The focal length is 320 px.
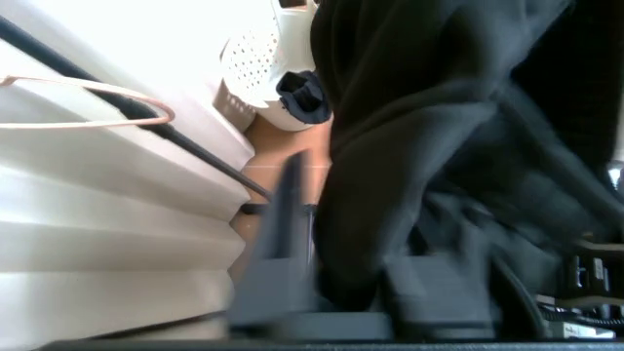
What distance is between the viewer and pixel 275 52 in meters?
1.35

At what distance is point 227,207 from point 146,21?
0.64 metres

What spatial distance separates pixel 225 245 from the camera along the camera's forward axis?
1.08 meters

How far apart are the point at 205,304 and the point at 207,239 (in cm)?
18.9

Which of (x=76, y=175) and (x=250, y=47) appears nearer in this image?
(x=76, y=175)

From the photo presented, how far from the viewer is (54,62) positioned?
13.79 inches

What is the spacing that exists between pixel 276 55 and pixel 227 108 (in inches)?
14.13

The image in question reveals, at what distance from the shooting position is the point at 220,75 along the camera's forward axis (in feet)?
3.57

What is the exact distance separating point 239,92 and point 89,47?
0.53m

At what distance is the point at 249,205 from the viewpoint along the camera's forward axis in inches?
49.29

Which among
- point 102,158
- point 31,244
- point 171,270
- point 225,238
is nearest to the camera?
point 31,244

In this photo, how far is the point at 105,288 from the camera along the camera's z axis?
0.64 metres

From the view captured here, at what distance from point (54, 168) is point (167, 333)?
46.7 cm

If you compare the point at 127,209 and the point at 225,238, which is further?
the point at 225,238

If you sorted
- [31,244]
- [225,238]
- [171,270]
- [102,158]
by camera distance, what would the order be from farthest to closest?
[225,238] → [171,270] → [102,158] → [31,244]

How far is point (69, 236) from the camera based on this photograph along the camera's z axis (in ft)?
1.81

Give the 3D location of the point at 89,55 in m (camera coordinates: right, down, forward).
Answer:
(-0.422, -0.234, 0.606)

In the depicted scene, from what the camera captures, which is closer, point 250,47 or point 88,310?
point 88,310

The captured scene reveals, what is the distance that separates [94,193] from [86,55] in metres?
0.27

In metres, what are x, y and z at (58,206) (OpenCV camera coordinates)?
(-0.432, 0.051, 0.543)

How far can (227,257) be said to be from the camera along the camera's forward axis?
1130 mm

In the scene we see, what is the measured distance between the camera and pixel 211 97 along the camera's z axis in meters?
1.04

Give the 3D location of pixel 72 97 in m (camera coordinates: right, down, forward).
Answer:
(-0.416, -0.140, 0.556)
